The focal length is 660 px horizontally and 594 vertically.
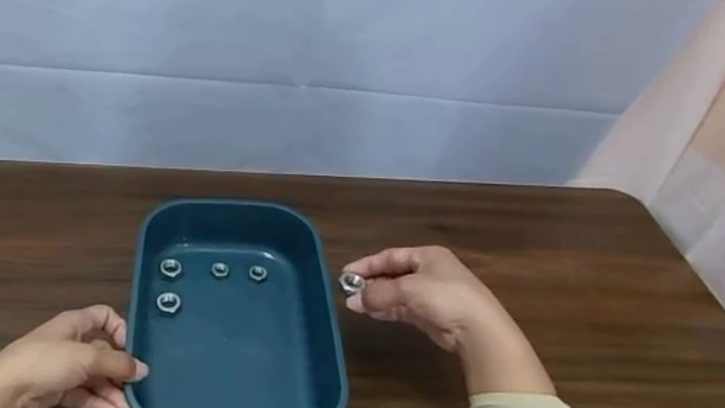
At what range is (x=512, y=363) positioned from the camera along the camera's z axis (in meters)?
0.485

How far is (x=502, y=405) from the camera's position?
0.478 metres

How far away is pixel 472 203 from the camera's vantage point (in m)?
0.849

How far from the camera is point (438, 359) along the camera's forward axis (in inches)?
25.23

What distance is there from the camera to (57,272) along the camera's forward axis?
61.8 centimetres

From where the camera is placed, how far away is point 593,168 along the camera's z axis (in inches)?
33.62

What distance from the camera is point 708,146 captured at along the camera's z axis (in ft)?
2.586

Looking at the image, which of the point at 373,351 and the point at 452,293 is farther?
the point at 373,351

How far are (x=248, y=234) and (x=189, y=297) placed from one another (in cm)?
8.8

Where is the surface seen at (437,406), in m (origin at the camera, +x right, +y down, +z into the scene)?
(0.055, 0.181, 0.612)

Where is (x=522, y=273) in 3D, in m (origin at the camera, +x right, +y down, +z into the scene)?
(0.152, 0.073, 0.742)

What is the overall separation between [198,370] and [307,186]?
1.053 ft

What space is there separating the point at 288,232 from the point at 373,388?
0.168 meters

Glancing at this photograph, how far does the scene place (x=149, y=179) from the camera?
756mm

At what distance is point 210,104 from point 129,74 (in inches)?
3.69

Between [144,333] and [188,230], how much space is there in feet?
0.385

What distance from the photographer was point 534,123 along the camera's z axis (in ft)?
2.584

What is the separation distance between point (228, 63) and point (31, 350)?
353 mm

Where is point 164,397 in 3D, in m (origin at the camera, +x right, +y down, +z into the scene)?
(-0.158, 0.172, 0.544)
